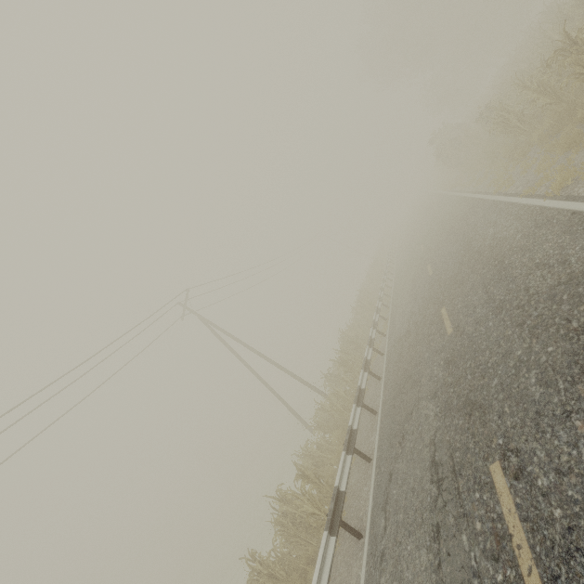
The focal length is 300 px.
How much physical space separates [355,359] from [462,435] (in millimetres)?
10275

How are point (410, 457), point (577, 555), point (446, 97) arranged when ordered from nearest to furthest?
point (577, 555), point (410, 457), point (446, 97)

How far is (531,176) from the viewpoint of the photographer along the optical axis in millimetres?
9423

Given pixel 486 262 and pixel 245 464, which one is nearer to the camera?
pixel 486 262

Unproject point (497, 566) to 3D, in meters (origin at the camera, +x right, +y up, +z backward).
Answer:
(2.23, -2.98, -3.22)

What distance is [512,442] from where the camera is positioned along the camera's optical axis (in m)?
3.96

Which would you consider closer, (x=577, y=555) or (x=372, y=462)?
(x=577, y=555)

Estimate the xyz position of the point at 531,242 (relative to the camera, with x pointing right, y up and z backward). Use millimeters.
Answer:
(5348, 1093, -6614)

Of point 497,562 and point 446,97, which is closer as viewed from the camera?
point 497,562

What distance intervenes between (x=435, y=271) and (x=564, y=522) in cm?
1063

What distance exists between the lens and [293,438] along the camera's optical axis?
1249 inches

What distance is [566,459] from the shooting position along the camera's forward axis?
3.19 meters

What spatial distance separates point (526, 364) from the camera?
454 centimetres

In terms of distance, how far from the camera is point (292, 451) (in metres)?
27.7

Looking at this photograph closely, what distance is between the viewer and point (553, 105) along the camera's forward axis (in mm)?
9350

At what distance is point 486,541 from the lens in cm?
350

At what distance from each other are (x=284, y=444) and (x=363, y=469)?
1236 inches

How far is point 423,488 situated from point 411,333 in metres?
6.29

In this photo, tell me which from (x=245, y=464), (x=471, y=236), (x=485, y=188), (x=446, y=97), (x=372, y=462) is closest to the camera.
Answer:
(x=372, y=462)

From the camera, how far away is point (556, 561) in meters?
2.75
